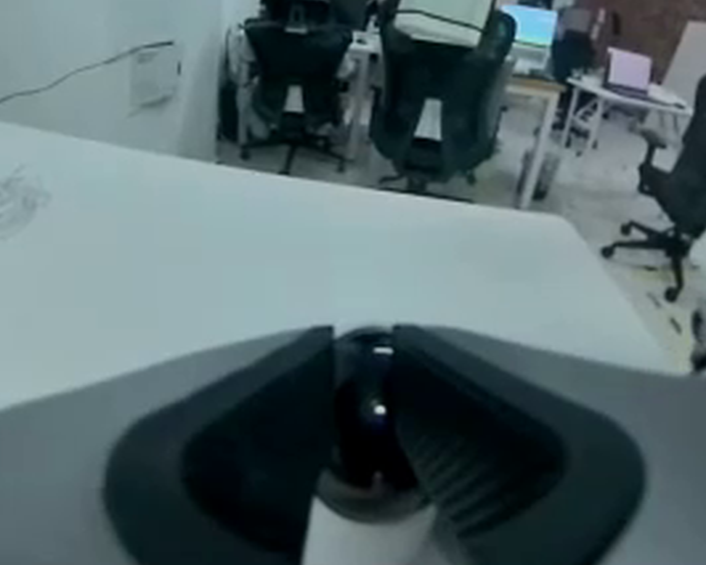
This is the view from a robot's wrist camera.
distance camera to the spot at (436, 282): 0.349 m
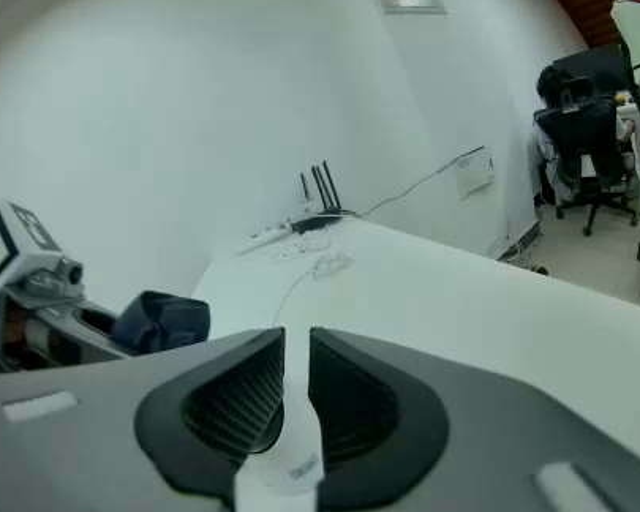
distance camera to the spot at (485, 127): 1.052 m
